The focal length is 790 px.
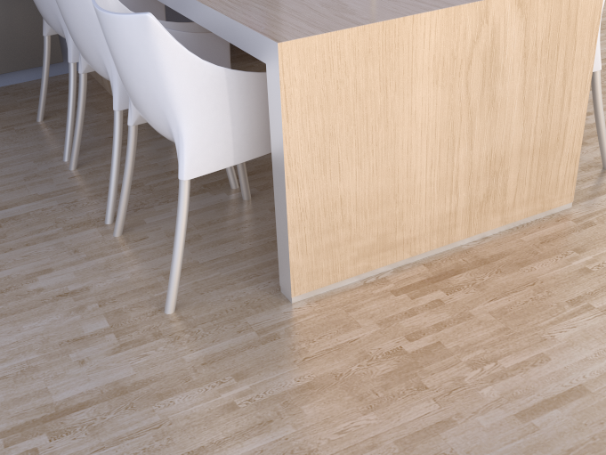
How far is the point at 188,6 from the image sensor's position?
222cm

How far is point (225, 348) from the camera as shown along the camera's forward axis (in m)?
1.98

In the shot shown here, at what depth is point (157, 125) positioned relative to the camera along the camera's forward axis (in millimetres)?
2020

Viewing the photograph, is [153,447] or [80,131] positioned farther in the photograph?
[80,131]

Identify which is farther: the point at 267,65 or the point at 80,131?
the point at 80,131

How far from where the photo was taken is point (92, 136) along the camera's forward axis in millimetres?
3193

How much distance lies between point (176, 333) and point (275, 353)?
275 mm

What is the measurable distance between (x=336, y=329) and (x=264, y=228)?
0.57 m

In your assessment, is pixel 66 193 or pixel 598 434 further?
pixel 66 193

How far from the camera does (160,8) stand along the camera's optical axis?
2.81 m

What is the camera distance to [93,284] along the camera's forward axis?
2.25 m

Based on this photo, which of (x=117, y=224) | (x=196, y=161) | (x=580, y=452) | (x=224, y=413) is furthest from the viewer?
(x=117, y=224)

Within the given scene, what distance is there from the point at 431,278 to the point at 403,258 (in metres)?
0.10

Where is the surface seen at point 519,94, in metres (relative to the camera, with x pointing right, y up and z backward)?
(0.60, 0.37, -2.21)

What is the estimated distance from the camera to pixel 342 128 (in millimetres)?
1963

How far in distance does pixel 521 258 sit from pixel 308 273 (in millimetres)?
632

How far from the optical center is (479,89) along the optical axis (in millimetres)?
2129

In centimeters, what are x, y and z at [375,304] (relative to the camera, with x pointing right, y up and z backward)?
(19, -20, -212)

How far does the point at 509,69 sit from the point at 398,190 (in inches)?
17.4

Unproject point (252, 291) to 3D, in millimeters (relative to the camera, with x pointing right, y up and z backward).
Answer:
(-142, -178, -2189)

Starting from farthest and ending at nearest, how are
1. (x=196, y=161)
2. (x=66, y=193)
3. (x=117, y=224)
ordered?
(x=66, y=193) → (x=117, y=224) → (x=196, y=161)

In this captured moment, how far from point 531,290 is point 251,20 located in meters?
1.03

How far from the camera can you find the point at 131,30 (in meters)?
1.84
